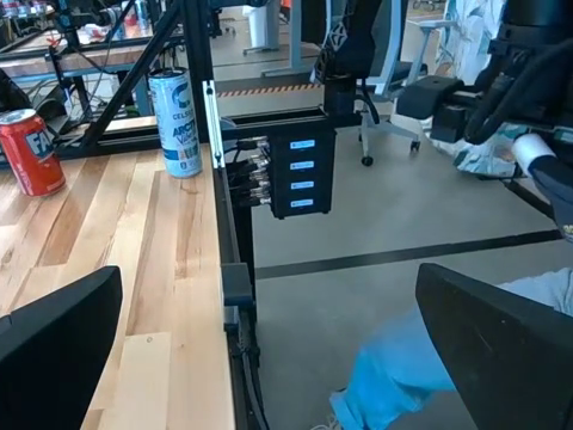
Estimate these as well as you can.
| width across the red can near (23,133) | 0.065 m |
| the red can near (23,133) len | 0.129 m |
